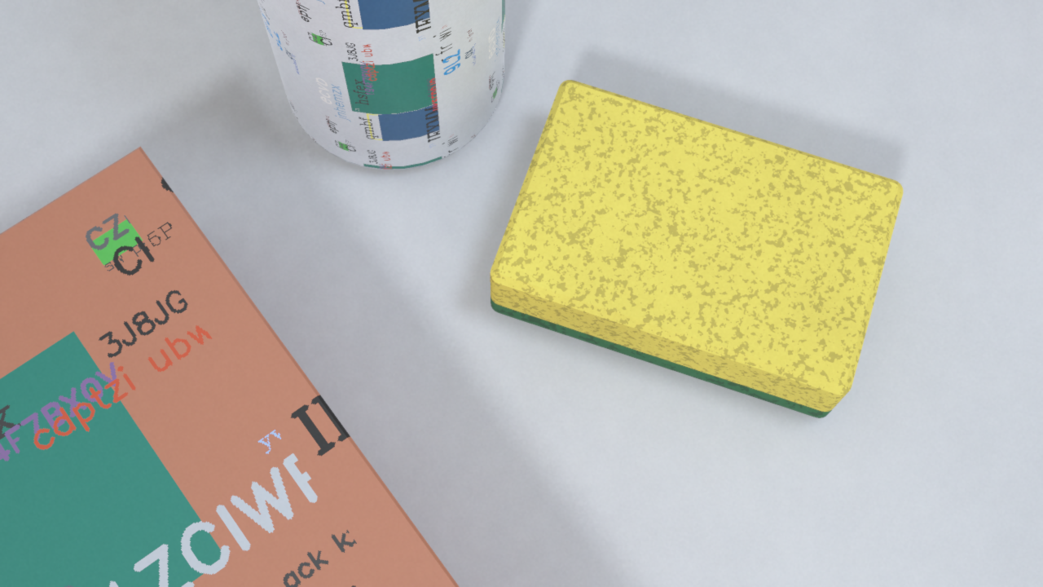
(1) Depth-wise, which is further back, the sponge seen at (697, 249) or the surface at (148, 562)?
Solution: sponge seen at (697, 249)
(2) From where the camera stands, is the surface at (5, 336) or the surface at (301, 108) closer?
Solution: surface at (5, 336)
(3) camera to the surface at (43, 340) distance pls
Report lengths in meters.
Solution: 0.320
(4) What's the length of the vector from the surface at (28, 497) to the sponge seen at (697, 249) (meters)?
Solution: 0.179
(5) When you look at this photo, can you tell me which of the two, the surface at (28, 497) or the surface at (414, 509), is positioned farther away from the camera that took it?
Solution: surface at (414, 509)
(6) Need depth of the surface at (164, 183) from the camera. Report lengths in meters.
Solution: 0.335
